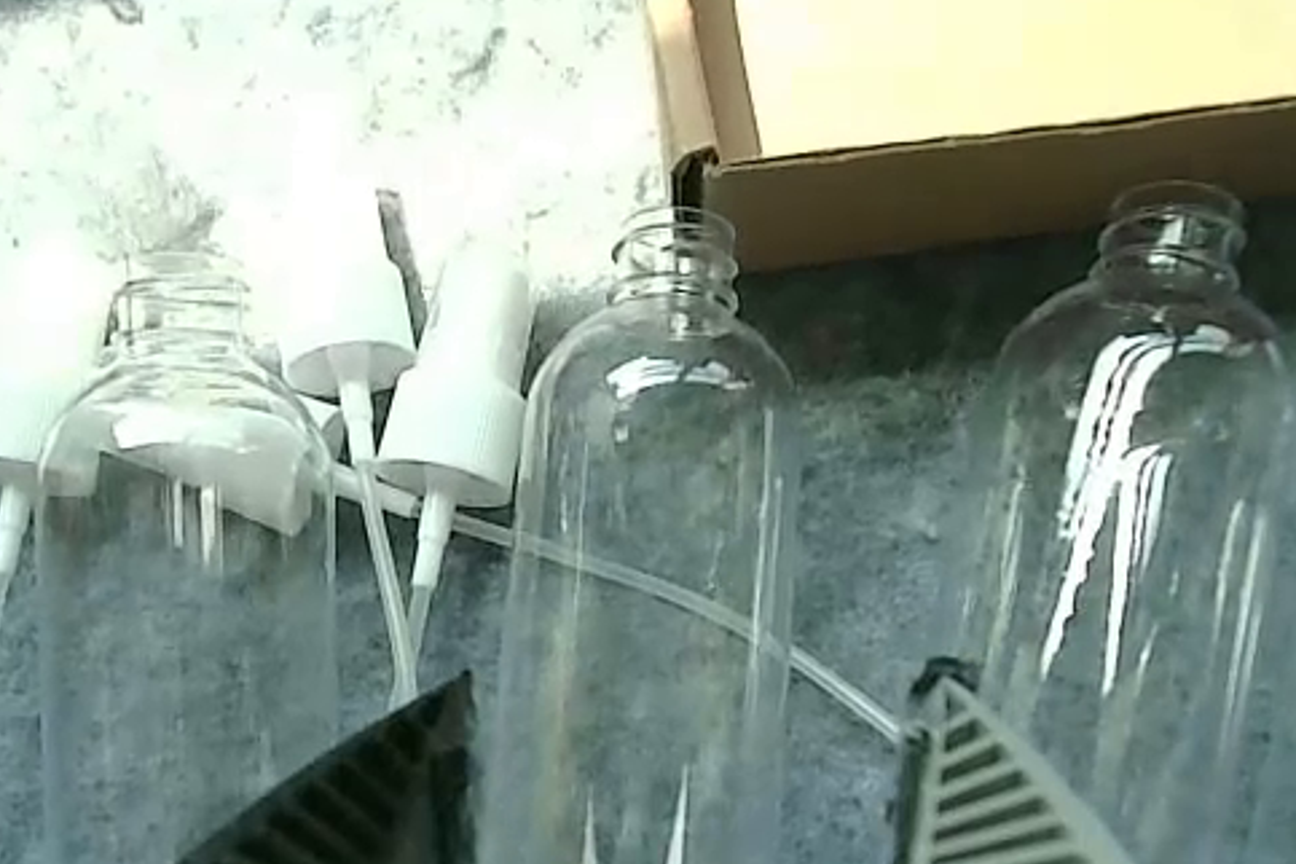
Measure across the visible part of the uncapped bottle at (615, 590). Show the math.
Actual span ≈ 4.7 cm
Edges: (508, 585), (792, 600)
Apparent span = sqrt((792 - 508)^2 + (600 - 585)^2) = 284 px
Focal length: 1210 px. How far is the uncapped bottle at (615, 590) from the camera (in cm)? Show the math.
Depth = focal length * actual span / apparent span = 1210 * 4.7 / 284 = 20.0 cm
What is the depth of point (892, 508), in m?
0.200
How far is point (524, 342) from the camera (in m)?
0.204
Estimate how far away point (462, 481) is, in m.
0.194
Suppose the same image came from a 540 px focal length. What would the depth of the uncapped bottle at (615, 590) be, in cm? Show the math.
Depth = focal length * actual span / apparent span = 540 * 4.7 / 284 = 8.9 cm
